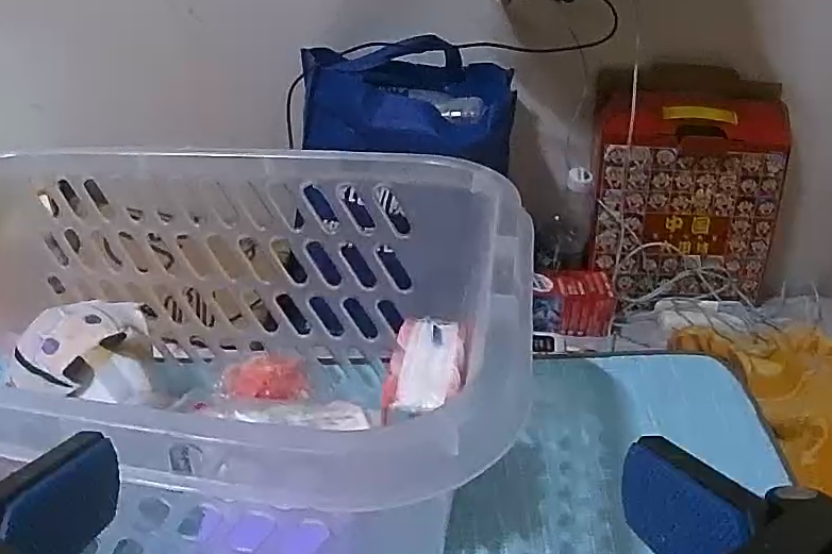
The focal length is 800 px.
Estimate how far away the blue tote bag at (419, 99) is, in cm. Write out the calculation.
Actual size: about 25.4 cm
Edges: (300, 83), (515, 112)
Apparent size = sqrt((515 - 300)^2 + (112 - 83)^2) = 217 px
Depth = focal length * actual size / apparent size = 800 * 25.4 / 217 = 93.6 cm
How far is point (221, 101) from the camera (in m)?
1.027
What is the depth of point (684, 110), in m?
0.930
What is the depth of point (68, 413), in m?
0.191
